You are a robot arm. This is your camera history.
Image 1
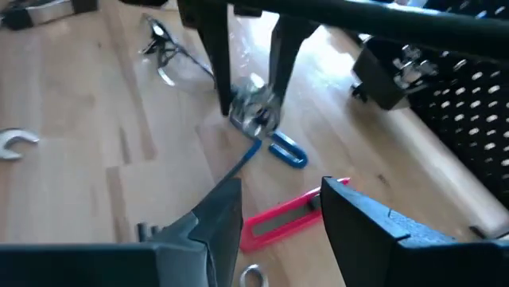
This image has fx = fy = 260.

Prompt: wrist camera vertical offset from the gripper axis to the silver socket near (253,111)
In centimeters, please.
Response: Up by 2.6cm.

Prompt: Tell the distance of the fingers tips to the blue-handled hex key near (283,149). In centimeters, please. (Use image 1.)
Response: 18.6cm.

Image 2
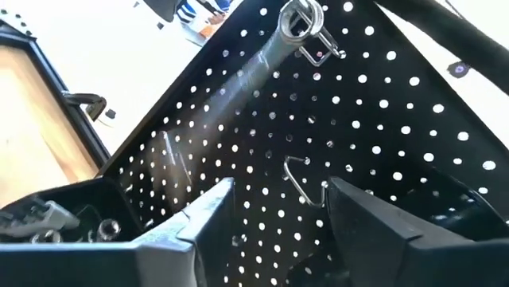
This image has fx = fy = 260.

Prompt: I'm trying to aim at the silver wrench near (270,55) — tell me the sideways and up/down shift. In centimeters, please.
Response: Left by 0.1cm and up by 5.0cm.

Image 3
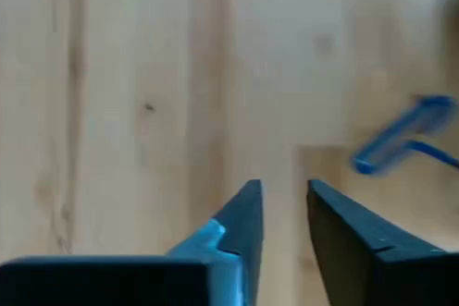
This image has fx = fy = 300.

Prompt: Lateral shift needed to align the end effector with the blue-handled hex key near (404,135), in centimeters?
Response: Right by 12.1cm.

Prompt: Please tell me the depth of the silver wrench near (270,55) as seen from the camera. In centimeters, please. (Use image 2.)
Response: 22.6cm.

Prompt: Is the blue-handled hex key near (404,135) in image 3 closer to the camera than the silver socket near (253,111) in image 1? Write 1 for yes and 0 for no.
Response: 0

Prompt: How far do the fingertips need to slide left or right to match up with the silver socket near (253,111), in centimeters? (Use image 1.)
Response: Left by 1.3cm.

